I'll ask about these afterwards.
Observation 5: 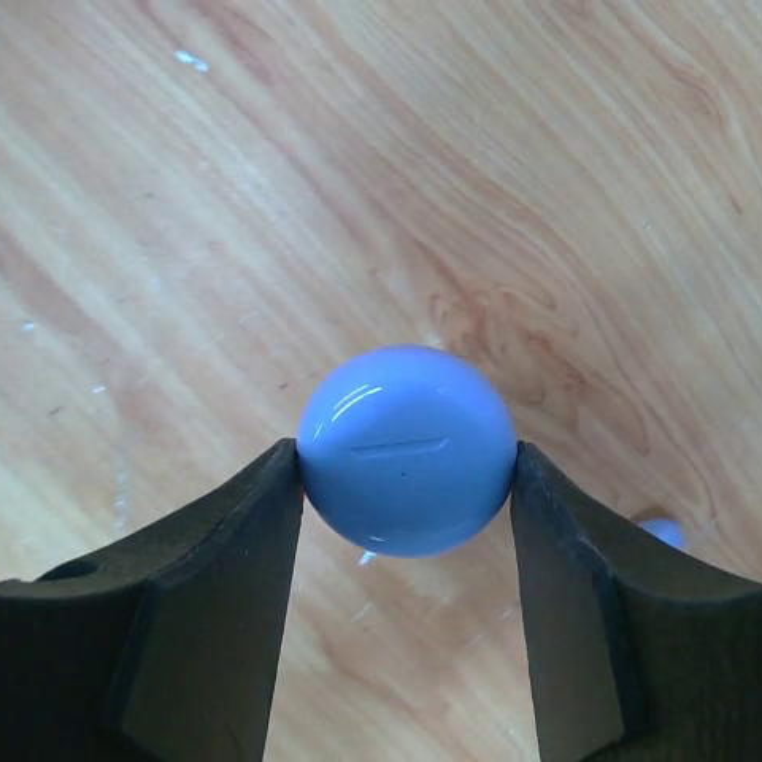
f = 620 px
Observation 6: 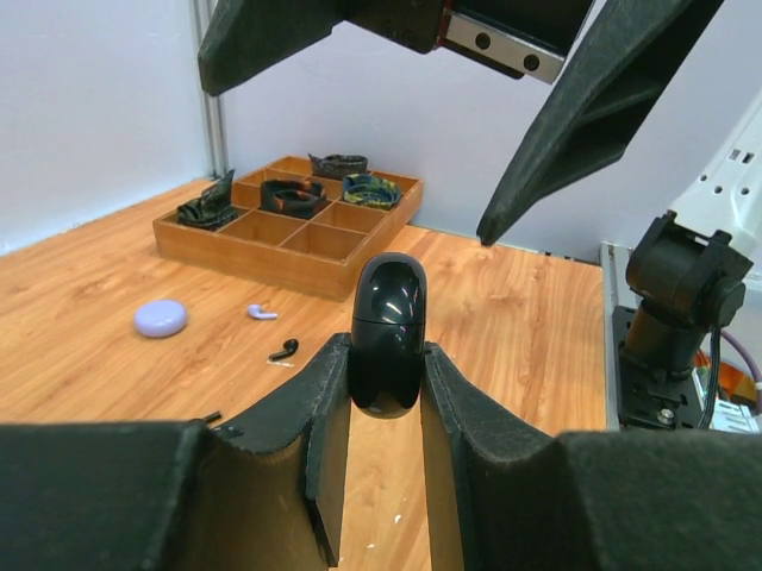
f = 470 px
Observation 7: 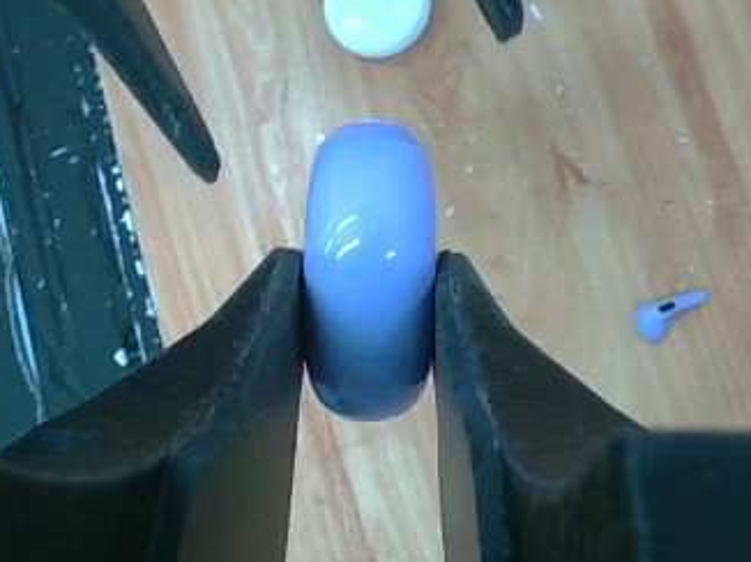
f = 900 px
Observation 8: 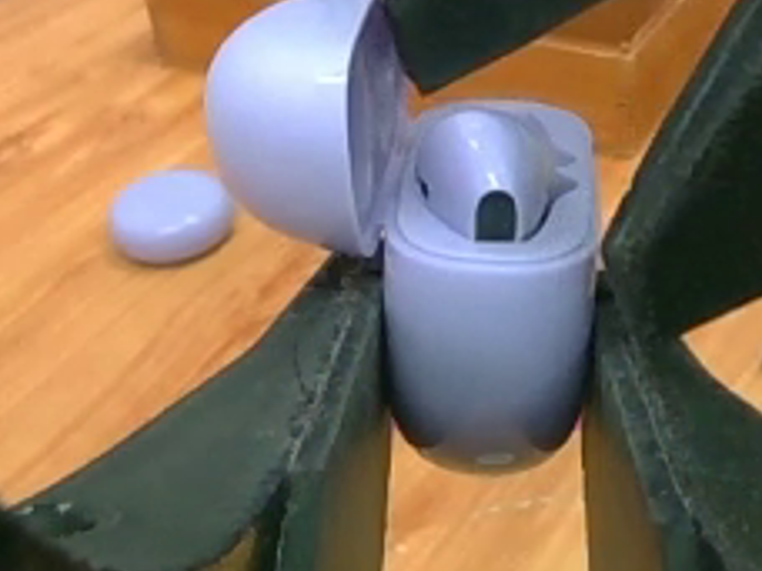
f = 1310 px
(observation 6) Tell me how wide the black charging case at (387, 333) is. Best guess: 19 millimeters.
